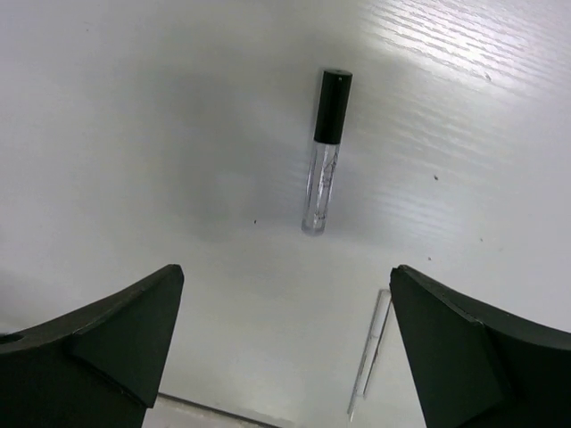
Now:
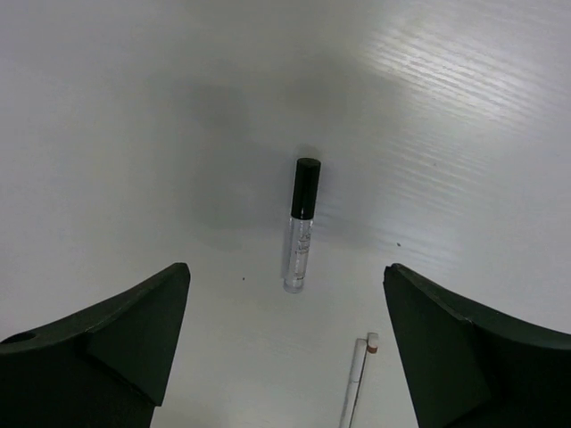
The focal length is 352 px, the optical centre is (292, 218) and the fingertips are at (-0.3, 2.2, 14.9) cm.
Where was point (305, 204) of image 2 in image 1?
[332, 125]
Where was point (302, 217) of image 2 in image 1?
[328, 140]
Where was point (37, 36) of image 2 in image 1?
out of view
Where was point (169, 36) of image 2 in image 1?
out of view
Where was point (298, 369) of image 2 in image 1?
[313, 324]
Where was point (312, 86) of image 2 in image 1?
out of view
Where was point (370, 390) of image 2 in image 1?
[391, 349]
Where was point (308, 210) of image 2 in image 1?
[335, 133]
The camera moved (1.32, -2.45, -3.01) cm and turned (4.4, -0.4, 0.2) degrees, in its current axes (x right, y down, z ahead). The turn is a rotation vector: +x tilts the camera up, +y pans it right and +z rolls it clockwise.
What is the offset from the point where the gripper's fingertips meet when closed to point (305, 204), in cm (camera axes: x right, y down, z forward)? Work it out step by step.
Same point in image 1: (332, 125)
Lens distortion: small
Without the rotation = (332, 125) rotated by (-4.4, 0.4, -0.2) degrees = (334, 153)
Shift in y = 153 - 204 = -51 px
Pixels from centre = 153 - 218 = -65 px
Depth = (focal length · move down - pixels from centre · move ahead) / shift = (352 · (-2.45) - (-65) · (-3.01)) / (-51) = (-862.4 - 195.65) / (-51) = -1058.05 / (-51) = 20.7 cm
Right of the camera = (x - centre x) · depth / focal length = (305 - 292) · 20.7 / 352 = 0.8 cm
Down from the camera = (y - centre y) · depth / focal length = (204 - 218) · 20.7 / 352 = -0.8 cm
Offset = (right, down, depth) - fingertips = (0.8, -0.8, 20.7) - (-0.3, 2.2, 14.9) = (1.1, -3.0, 5.8) cm
Between the fingers? no
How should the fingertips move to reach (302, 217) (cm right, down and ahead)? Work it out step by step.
Same point in image 1: (328, 140)
Lens distortion: small
Without the rotation = (328, 140) rotated by (-4.4, 0.4, -0.2) degrees = (330, 168)
Shift in y = 168 - 217 = -49 px
Pixels from centre = 168 - 218 = -50 px
Depth = (focal length · move down - pixels from centre · move ahead) / shift = (352 · (-2.45) - (-50) · (-3.01)) / (-49) = (-862.4 - 150.5) / (-49) = -1012.9 / (-49) = 20.7 cm
Right of the camera = (x - centre x) · depth / focal length = (302 - 292) · 20.7 / 352 = 0.6 cm
Down from the camera = (y - centre y) · depth / focal length = (217 - 218) · 20.7 / 352 = -0.1 cm
Offset = (right, down, depth) - fingertips = (0.6, -0.1, 20.7) - (-0.3, 2.2, 14.9) = (0.9, -2.3, 5.8) cm
Between the fingers? no
